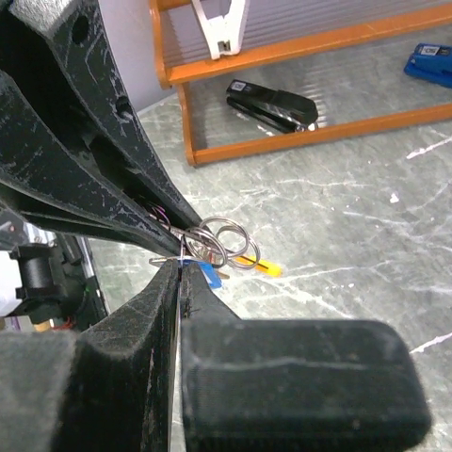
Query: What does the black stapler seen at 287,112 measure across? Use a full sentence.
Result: To fit around the black stapler seen at 287,112, the fingers should spread 5.4cm.
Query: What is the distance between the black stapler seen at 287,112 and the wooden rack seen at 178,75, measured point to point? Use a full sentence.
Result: Between the black stapler seen at 287,112 and the wooden rack seen at 178,75, the distance is 17.3cm.
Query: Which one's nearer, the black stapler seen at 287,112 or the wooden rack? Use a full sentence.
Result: Of the black stapler seen at 287,112 and the wooden rack, the shallower in depth is the wooden rack.
